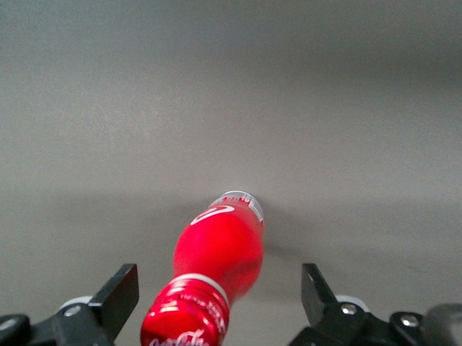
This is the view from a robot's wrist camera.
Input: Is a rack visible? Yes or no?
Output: no
